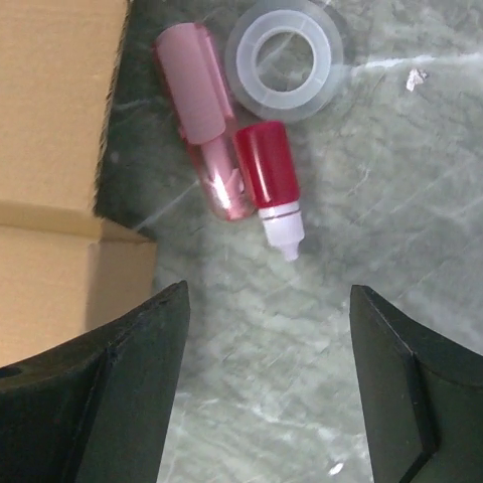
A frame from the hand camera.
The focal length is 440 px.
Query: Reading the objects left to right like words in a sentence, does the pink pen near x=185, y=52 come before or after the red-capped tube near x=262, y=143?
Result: before
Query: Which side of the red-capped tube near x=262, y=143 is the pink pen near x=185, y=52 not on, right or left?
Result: right
